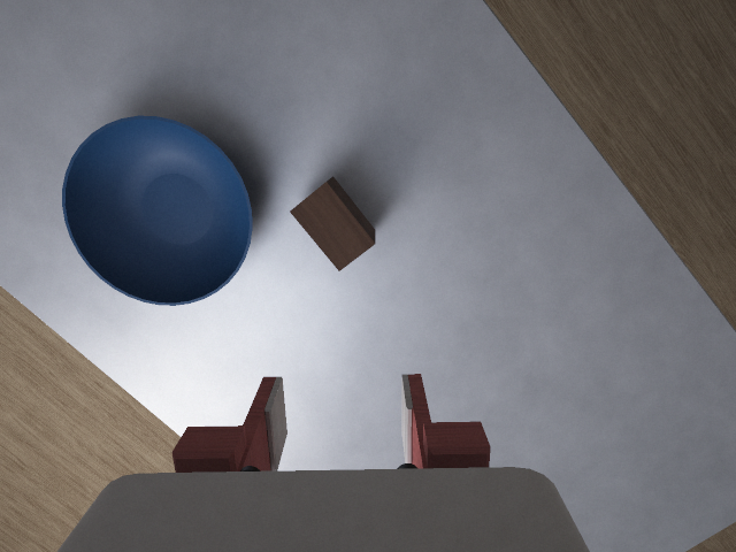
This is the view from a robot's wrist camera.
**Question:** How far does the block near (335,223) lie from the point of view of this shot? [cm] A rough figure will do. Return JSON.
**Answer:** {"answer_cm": 42}

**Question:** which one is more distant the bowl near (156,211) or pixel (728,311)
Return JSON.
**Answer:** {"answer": "pixel (728,311)"}

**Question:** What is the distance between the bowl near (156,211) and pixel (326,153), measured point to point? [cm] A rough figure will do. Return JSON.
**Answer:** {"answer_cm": 19}

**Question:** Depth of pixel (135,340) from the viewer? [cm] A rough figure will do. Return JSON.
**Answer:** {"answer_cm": 53}

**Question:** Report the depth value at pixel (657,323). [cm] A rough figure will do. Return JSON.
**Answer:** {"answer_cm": 51}

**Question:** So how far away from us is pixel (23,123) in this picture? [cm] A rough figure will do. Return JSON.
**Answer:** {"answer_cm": 46}

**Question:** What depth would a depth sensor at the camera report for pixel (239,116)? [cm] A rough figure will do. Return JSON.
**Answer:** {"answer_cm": 46}

